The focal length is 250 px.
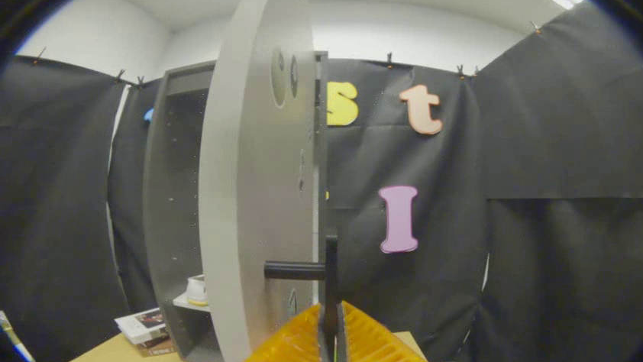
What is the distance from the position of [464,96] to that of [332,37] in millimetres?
782

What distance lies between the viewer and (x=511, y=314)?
615mm

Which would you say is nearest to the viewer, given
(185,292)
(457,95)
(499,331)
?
(185,292)

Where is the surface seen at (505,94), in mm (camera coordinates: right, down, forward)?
(765, -451, 749)

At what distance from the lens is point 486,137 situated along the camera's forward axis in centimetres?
91.8

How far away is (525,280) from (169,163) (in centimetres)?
124.5

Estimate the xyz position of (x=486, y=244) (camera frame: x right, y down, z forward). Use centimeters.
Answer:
(73.4, 30.3, 87.8)

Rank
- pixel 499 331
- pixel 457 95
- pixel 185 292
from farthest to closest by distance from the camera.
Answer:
pixel 457 95 > pixel 499 331 > pixel 185 292

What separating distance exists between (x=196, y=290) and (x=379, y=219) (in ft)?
2.385

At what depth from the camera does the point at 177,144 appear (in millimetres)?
541

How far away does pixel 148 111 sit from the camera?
0.970 m

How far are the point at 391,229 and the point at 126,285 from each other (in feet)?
4.323

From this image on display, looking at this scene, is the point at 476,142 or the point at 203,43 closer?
the point at 476,142

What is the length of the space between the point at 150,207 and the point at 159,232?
7.3cm

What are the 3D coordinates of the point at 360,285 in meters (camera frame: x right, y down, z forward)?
(0.163, 0.489, 0.920)

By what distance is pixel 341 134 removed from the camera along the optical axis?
0.993 meters

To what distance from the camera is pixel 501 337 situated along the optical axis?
1.982 feet

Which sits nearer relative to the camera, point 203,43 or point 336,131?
point 336,131

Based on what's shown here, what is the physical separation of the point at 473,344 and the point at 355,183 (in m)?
1.091

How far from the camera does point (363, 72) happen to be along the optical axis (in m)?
1.027

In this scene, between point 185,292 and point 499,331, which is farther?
point 499,331

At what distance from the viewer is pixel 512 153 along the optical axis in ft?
2.482

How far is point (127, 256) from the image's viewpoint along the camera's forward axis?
0.838m
